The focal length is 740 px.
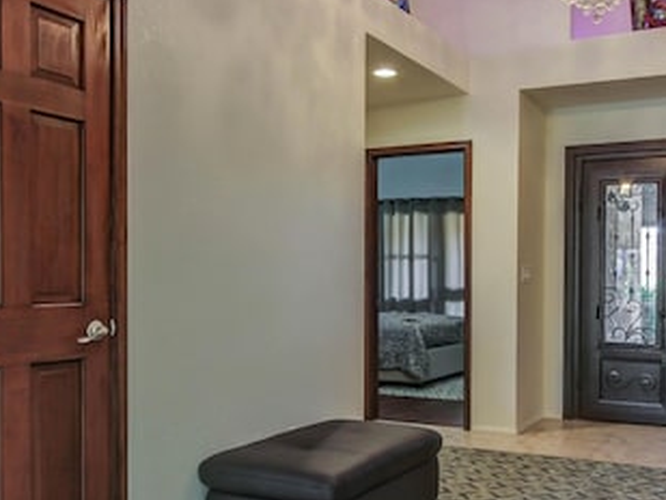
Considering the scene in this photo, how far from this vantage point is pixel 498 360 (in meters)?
5.29

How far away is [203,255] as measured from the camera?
10.0ft

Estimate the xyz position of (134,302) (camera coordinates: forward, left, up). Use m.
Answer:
(2.75, 0.70, -0.19)

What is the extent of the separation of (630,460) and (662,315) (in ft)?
4.80

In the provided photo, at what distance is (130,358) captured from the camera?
2718mm

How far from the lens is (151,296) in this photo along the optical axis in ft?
9.24

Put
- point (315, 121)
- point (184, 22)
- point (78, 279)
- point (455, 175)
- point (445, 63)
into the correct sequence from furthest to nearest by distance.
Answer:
point (455, 175)
point (445, 63)
point (315, 121)
point (184, 22)
point (78, 279)

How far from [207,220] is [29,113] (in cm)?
86

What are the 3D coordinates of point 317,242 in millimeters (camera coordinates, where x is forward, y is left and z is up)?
(3784, 67, 34)

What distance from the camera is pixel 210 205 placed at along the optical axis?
3112 millimetres

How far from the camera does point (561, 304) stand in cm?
578

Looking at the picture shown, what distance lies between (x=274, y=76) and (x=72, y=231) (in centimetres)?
133

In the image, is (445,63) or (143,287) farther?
(445,63)

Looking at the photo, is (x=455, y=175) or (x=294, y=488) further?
(x=455, y=175)

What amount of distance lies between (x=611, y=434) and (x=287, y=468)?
3.26m

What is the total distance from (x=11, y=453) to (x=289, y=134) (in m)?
1.87

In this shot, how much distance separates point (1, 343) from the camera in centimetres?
230

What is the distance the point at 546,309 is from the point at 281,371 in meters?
3.04

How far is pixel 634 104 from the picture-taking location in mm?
5540

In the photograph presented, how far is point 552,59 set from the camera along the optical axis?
5117mm

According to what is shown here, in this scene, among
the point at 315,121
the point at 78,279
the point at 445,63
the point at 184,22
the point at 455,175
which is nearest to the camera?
the point at 78,279

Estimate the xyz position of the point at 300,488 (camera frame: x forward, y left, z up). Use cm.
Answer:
(272, 11, -88)

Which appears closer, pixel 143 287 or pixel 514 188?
pixel 143 287
